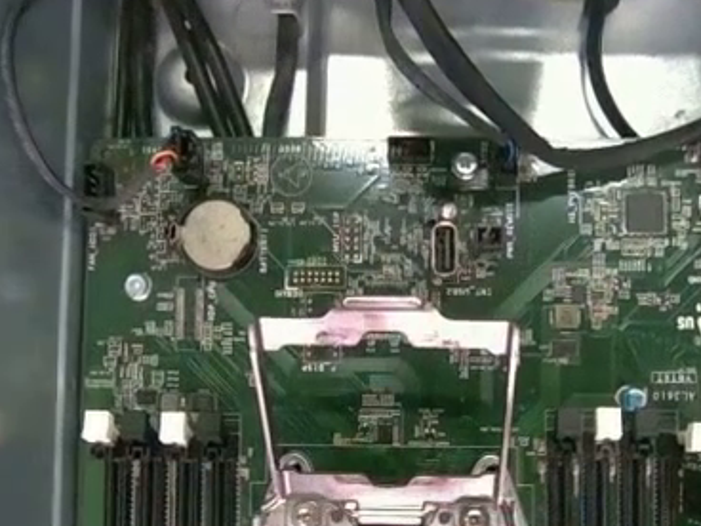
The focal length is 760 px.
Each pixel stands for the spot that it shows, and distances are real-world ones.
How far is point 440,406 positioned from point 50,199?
121mm

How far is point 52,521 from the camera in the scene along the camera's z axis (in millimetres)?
208

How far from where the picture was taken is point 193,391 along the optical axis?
0.718ft

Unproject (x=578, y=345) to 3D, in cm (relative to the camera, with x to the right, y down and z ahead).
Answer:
(6.4, 2.3, 20.9)

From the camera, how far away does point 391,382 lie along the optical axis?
21.3 centimetres

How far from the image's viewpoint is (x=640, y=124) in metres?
0.23

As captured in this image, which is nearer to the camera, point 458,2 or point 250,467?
point 250,467

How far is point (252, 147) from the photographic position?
23.0 centimetres

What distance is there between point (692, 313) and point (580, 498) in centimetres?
6.2

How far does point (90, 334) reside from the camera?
0.23 meters

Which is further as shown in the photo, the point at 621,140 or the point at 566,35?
the point at 566,35

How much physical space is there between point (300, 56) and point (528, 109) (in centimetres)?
7.4

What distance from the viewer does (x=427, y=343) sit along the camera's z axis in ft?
0.69

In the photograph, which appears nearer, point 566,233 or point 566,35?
point 566,233

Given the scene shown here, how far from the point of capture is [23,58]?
20.6 centimetres

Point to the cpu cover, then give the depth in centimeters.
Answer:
[385,334], 21.5 centimeters

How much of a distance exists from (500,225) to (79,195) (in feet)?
0.37

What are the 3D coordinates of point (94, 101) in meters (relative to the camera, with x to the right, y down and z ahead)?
(-0.076, -0.048, 0.241)
